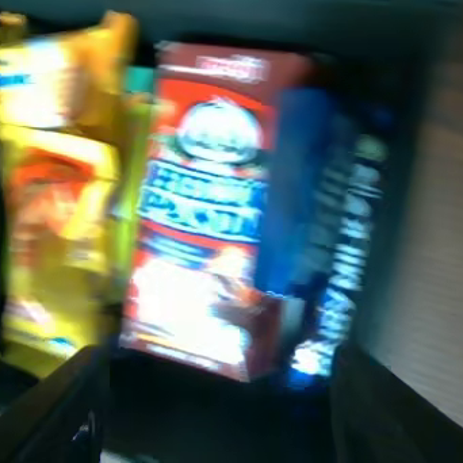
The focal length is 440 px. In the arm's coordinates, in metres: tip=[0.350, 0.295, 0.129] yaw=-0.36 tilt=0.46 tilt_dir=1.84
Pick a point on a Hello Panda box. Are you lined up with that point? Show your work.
Hello Panda box: at (201, 316)
Where the gripper would land: (270, 298)
Offset right in the image ≈ -0.032 m
Offset up in the image ≈ -0.013 m
Image right, in the arm's axes = (cos(yaw), sin(yaw)) = (cos(-0.36), sin(-0.36)) = (0.936, -0.352)
Image up, in the arm's axes = (-sin(yaw), cos(yaw)) = (0.352, 0.936)
Move = offset right × image right + offset up × image up = -0.032 × (0.936, -0.352) + (-0.013) × (0.352, 0.936) = (-0.035, -0.001) m
Target = tip + move = (0.350, 0.295) + (-0.035, -0.001) = (0.315, 0.294) m
Length of the move = √((-0.035)² + (-0.001)²) = 0.035 m
Lined up (within 0.02 m)? 0.035 ≥ 0.02, so no
